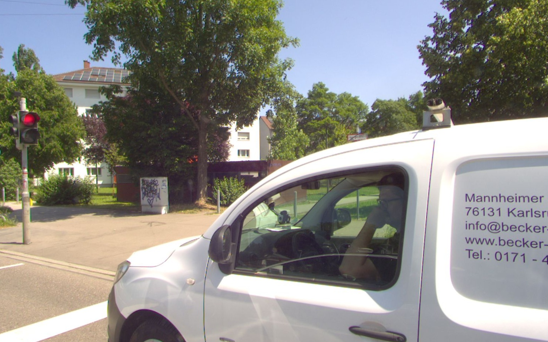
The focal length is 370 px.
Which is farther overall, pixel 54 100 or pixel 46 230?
pixel 54 100

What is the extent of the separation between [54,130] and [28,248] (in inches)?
947

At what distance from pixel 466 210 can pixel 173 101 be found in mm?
15628

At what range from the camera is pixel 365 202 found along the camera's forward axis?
1760mm

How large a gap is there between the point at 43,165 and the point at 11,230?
22.2 metres

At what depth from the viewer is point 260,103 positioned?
1625cm

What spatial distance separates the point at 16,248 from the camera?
25.2 feet

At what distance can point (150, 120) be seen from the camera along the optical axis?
50.8ft

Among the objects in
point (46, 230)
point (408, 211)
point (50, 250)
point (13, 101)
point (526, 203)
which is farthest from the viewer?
point (13, 101)

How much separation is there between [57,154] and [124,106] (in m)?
15.6

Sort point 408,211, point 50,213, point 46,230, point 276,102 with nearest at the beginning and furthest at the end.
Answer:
point 408,211, point 46,230, point 50,213, point 276,102

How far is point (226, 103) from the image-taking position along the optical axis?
16.3 m

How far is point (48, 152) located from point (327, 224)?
30.1 meters

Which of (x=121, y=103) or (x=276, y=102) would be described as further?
(x=276, y=102)

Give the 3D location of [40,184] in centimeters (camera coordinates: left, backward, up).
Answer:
(1264, -1888, -70)

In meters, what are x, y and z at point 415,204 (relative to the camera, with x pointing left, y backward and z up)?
(-0.64, -1.74, -0.15)

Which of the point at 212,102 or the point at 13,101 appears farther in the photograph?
the point at 13,101

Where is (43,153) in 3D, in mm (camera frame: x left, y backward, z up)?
(19619, -29647, 1466)

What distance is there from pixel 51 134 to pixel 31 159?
2.45m

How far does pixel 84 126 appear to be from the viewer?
30.0 metres

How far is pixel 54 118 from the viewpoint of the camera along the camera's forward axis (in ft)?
94.2

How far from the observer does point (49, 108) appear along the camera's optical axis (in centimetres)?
2888

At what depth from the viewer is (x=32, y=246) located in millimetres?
7921
